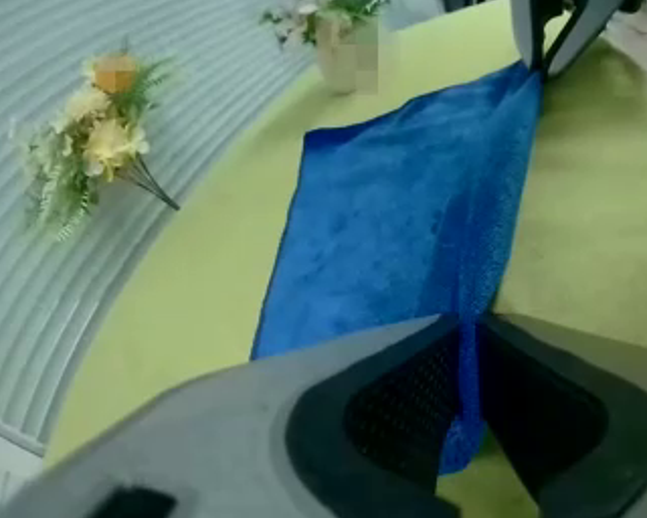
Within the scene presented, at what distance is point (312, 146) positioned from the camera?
0.323 m

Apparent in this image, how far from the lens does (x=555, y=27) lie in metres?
0.217

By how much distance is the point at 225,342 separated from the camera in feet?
0.747

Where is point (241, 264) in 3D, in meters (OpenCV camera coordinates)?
(-0.068, 0.005, 0.276)

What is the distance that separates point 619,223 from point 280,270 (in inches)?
8.50

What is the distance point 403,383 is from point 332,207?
16.2 cm

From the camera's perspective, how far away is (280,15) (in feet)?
1.226

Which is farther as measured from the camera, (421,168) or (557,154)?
(421,168)

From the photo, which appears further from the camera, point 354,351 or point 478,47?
point 478,47

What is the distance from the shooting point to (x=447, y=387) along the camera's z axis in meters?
0.105

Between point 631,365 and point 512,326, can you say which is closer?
point 631,365

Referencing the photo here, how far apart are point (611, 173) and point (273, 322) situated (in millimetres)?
220

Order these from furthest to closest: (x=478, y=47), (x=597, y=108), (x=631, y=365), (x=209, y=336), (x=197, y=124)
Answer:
(x=197, y=124) > (x=478, y=47) > (x=209, y=336) > (x=597, y=108) > (x=631, y=365)

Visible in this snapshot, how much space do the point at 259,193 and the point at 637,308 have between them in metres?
0.341

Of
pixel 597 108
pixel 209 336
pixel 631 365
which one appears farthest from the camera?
pixel 209 336

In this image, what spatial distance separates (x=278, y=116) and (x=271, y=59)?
230mm

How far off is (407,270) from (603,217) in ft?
0.336

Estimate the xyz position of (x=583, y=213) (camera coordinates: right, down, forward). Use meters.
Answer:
(0.122, -0.015, 0.111)

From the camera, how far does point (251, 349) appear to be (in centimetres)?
20.9

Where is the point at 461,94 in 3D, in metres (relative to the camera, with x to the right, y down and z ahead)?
(0.112, -0.140, 0.217)

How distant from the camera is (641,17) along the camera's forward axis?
3.331 feet

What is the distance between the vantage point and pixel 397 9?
131.5 centimetres

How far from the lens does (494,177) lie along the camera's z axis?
138 millimetres
